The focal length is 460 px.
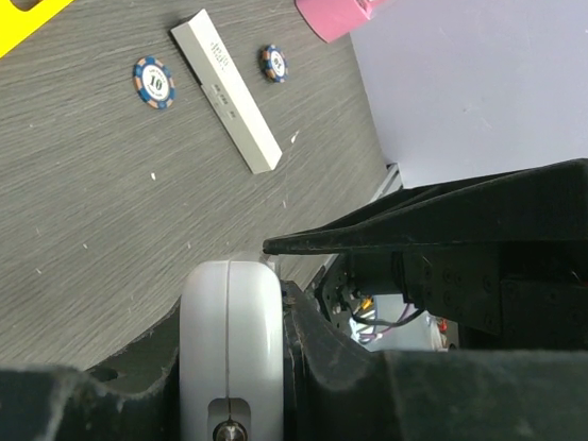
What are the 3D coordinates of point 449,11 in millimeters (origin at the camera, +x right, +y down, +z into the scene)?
(229, -312, 707)

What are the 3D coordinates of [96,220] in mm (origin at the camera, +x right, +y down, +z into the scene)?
(-129, 0, 289)

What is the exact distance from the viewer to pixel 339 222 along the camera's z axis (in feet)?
0.70

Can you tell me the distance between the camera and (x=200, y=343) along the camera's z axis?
0.08 metres

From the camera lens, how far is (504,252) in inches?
6.93

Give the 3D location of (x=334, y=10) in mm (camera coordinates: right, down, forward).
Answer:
(50, -267, 590)

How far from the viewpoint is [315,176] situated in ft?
1.87

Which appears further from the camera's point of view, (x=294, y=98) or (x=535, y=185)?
(x=294, y=98)

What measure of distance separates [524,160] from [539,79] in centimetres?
12.7

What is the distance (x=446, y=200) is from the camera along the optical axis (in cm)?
16.2

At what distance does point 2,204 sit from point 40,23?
0.11 metres

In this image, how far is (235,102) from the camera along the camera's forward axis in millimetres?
400

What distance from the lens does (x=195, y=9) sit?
0.41 meters

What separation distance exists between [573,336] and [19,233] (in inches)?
10.23

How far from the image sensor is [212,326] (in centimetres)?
7.7

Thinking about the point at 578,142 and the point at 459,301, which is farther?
the point at 578,142

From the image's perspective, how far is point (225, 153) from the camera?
0.42 meters

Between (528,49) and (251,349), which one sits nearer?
(251,349)

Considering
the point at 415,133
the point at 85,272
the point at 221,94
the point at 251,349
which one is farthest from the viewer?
the point at 415,133

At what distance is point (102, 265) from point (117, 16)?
0.18 meters

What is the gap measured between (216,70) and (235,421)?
34.9cm

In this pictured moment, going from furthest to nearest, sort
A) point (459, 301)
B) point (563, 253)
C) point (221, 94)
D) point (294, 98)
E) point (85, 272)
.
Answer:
1. point (294, 98)
2. point (221, 94)
3. point (85, 272)
4. point (459, 301)
5. point (563, 253)

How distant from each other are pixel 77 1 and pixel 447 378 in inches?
13.48
